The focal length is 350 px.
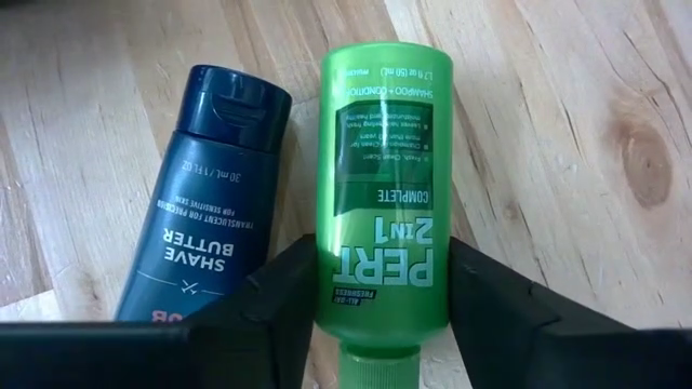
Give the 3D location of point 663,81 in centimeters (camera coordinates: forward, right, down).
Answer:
(12.1, 11.0, -4.0)

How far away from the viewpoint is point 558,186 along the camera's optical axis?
0.383 ft

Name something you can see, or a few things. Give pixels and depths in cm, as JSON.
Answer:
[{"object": "small green plastic shampoo bottle", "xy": [377, 185], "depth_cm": 8.8}, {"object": "dark blue shave-butter tube", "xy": [205, 205], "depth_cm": 8.9}]

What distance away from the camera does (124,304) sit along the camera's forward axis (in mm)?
95

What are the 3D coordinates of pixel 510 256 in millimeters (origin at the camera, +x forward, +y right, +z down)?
(114, 53, 19)

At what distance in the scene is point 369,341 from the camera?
0.087 metres

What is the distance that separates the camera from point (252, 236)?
9.5 centimetres

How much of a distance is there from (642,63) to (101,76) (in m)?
0.185

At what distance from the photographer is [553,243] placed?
115 millimetres

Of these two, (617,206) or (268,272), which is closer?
(268,272)

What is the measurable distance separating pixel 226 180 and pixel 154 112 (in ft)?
0.154

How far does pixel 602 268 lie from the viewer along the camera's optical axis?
0.115 meters

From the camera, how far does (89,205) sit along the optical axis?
0.364 feet

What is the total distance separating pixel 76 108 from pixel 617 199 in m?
0.182

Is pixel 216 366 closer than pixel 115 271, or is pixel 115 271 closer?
pixel 216 366

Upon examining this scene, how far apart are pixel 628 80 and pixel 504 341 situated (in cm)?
10.9

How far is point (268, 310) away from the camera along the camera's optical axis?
0.062m
